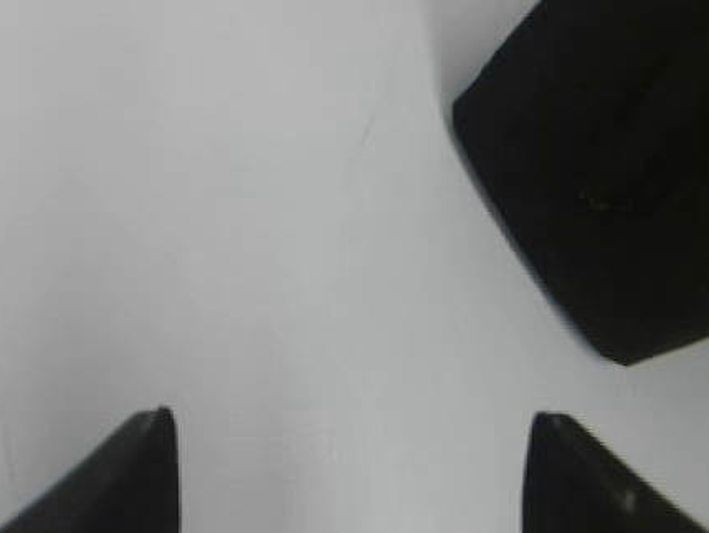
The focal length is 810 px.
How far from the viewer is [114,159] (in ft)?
1.133

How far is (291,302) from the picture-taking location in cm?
32.9

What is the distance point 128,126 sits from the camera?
0.350 metres

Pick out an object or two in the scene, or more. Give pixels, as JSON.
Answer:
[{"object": "bag", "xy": [666, 148]}]

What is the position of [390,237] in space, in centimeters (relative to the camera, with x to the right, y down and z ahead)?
(1.5, -1.2, 33.7)

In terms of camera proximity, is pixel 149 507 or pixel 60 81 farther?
pixel 60 81

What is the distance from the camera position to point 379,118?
1.155 feet

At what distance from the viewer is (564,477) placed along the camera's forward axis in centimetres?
10.1

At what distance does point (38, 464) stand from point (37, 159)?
0.127 m

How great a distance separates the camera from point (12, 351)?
0.322 metres

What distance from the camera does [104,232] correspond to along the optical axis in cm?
33.6

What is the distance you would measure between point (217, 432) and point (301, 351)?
4.5 centimetres

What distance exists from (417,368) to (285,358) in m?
0.053

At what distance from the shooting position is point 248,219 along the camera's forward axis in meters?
0.339

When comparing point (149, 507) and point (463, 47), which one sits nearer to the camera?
point (149, 507)

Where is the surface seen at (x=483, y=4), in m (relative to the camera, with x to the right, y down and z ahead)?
(0.059, -0.120, 0.371)

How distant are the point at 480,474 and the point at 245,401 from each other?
0.094 meters
